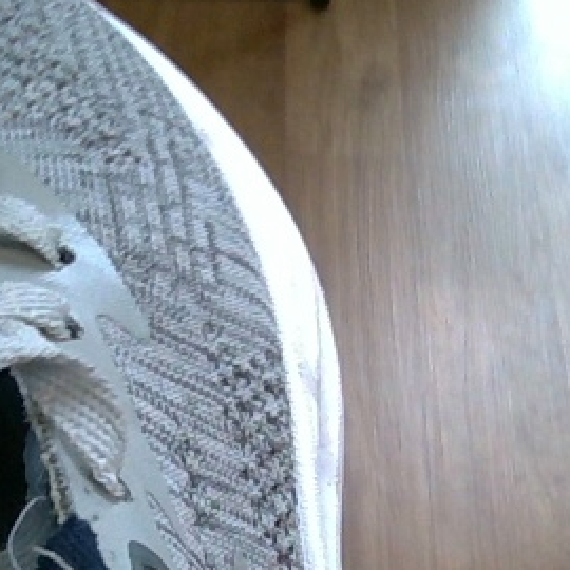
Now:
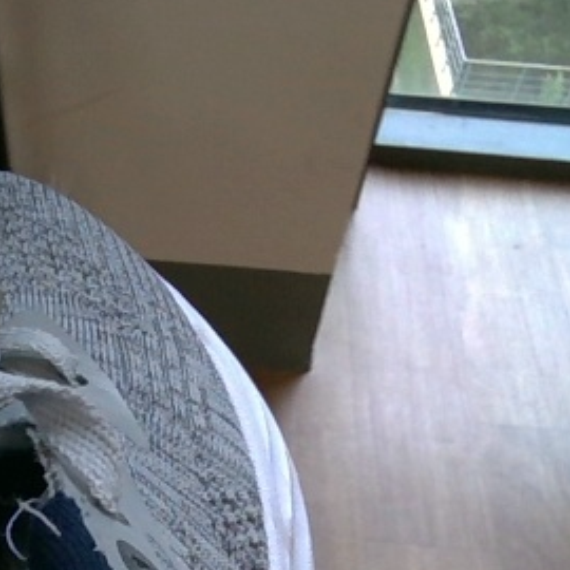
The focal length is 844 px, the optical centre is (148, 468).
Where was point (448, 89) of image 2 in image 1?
out of view
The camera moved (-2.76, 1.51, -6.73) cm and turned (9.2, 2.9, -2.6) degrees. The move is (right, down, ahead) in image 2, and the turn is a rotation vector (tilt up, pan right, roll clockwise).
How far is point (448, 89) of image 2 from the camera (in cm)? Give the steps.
In image 1: out of view, so can't triangulate
Depth ≈ 108.5 cm
